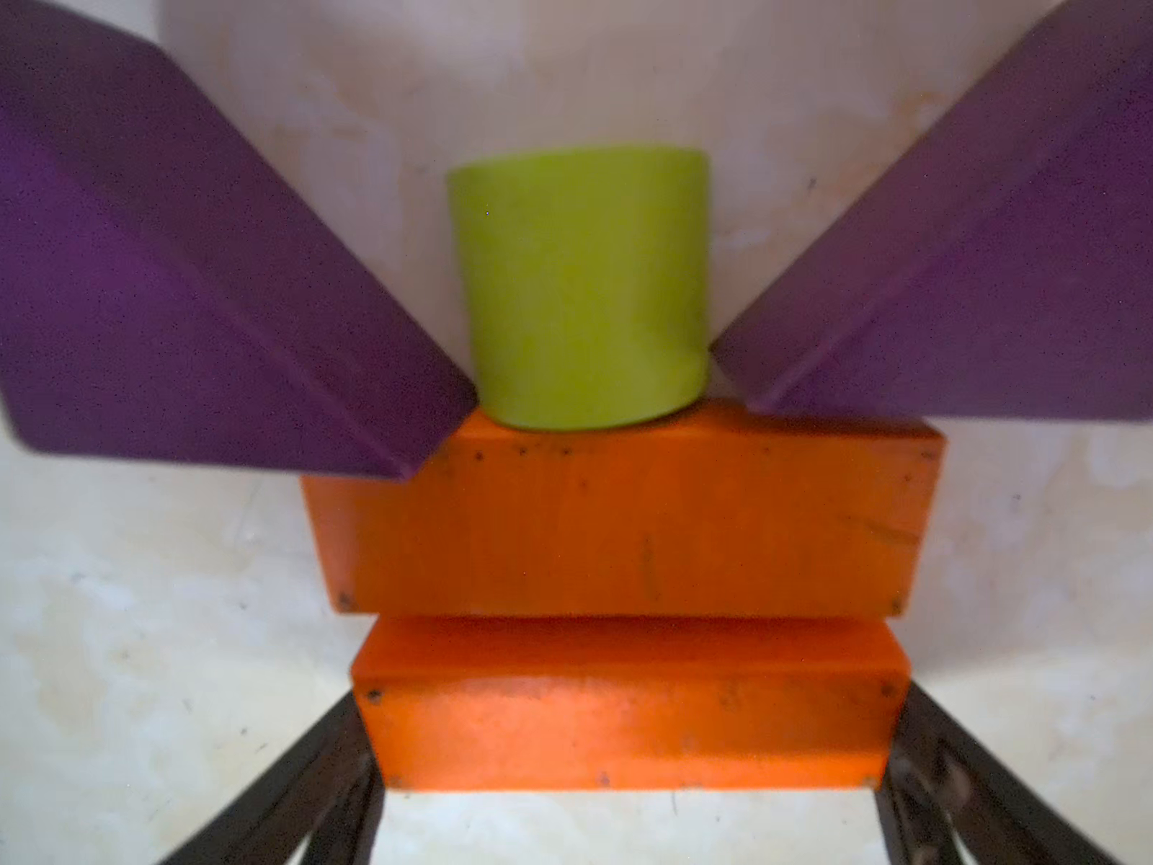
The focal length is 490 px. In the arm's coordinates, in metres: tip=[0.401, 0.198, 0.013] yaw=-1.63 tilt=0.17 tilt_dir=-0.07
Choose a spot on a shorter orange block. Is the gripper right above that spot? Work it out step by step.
Shorter orange block: pixel (630, 719)
Where the gripper would land: (614, 704)
Offset right in the image ≈ 0.003 m
Offset up in the image ≈ 0.011 m, ignoring height (the point only appears below the landing spot because of the viewpoint)
Image right, in the arm's axes = (cos(yaw), sin(yaw)) = (cos(-1.63), sin(-1.63)) = (-0.059, -0.998)
Image up, in the arm's axes = (-sin(yaw), cos(yaw)) = (0.998, -0.059)
Move = offset right · image right + offset up · image up = 0.003 · (-0.059, -0.998) + 0.011 · (0.998, -0.059) = (0.011, -0.004) m
New position = tip + move = (0.401, 0.198) + (0.011, -0.004) = (0.412, 0.194) m
Length of the move = √(0.011² + (-0.004)²) = 0.012 m
Lined up (within 0.02 m)? 0.012 < 0.02, so yes
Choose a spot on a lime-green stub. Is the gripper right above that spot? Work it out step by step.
Lime-green stub: pixel (581, 285)
Where the gripper would land: (614, 704)
Offset right in the image ≈ -0.004 m
Offset up in the image ≈ 0.074 m
Image right, in the arm's axes = (cos(yaw), sin(yaw)) = (cos(-1.63), sin(-1.63)) = (-0.059, -0.998)
Image up, in the arm's axes = (-sin(yaw), cos(yaw)) = (0.998, -0.059)
Move = offset right · image right + offset up · image up = -0.004 · (-0.059, -0.998) + 0.074 · (0.998, -0.059) = (0.074, 0.000) m
New position = tip + move = (0.401, 0.198) + (0.074, 0.000) = (0.475, 0.198) m
Length of the move = √(0.074² + 0.000²) = 0.074 m
Lined up (within 0.02 m)? 0.074 ≥ 0.02, so no
